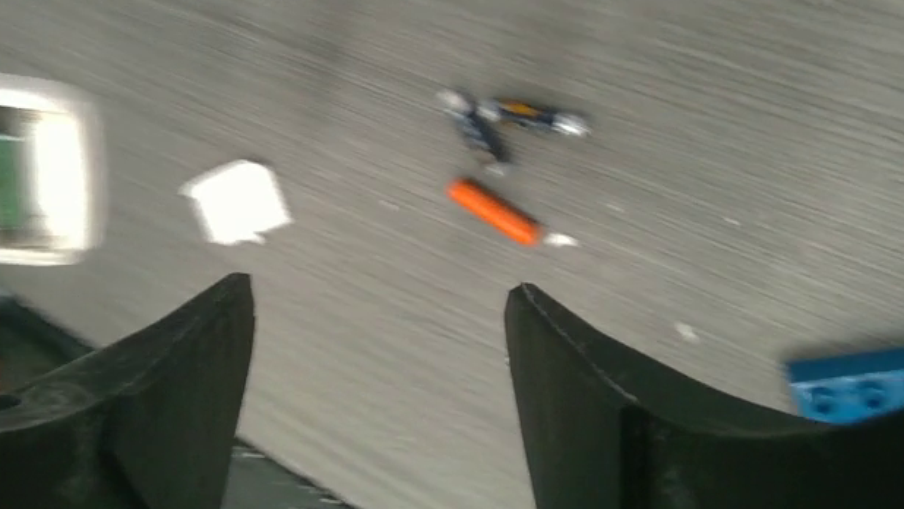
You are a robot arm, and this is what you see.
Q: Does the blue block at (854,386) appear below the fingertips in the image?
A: yes
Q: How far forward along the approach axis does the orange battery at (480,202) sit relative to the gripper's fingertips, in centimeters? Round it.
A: ~10 cm
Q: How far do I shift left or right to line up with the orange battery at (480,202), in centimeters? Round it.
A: 4 cm to the right
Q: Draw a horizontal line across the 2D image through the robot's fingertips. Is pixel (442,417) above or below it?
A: below
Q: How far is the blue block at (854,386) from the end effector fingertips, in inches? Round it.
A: ~8 in
